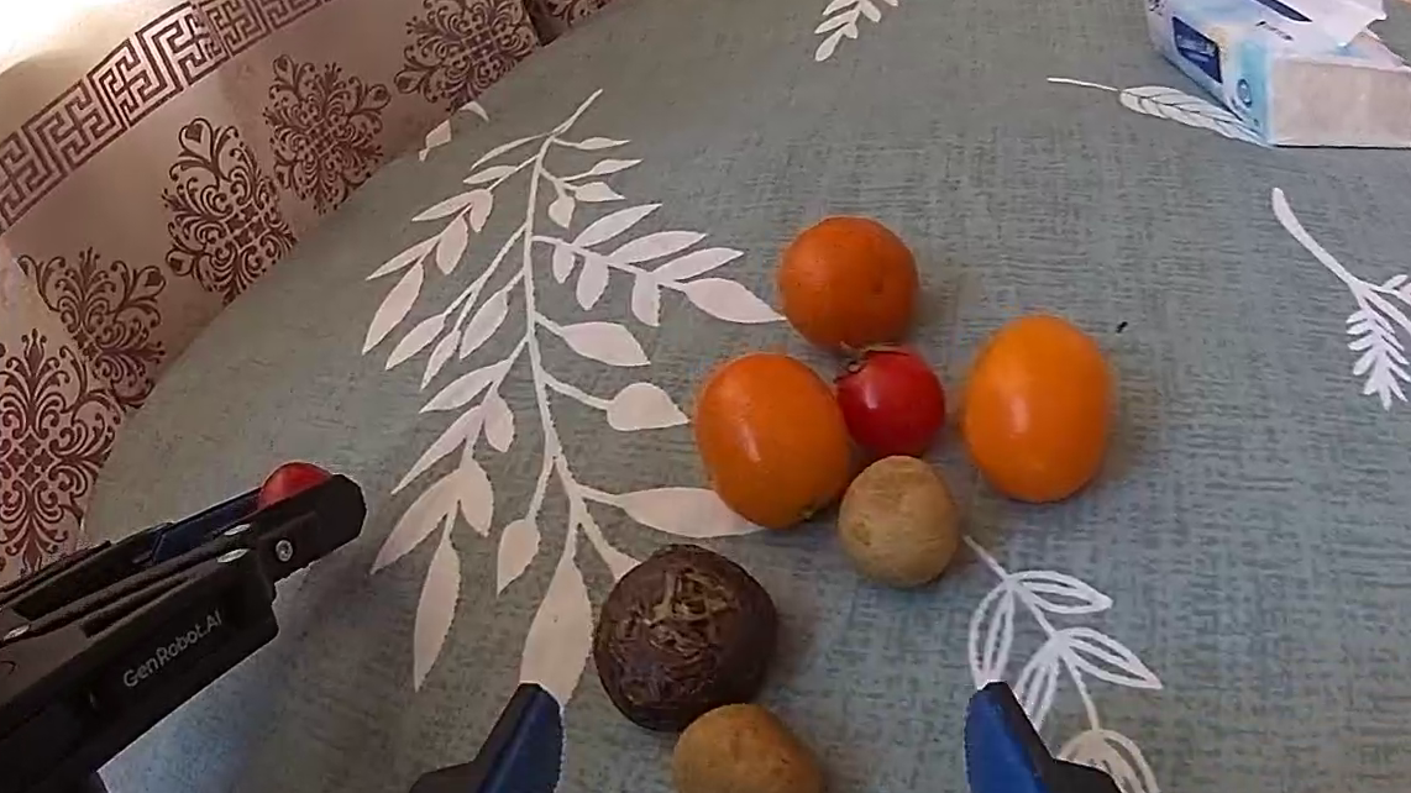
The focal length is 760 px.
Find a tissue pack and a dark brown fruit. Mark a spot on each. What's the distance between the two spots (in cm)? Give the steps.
Tissue pack: at (1304, 89), depth ≈ 21.0 cm
Dark brown fruit: at (686, 630), depth ≈ 14.7 cm
Difference in the image plane ≈ 30.1 cm
Depth difference = 21.0 − 14.7 = 6.3 cm
Distance = √(difference in the image plane² + depth difference²) = √(30.1² + 6.3²) = 30.8 cm
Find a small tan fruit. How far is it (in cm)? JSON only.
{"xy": [748, 780], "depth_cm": 12.6}
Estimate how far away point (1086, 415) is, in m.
0.151
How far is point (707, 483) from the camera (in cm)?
19.8
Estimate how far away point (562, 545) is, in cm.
19.4
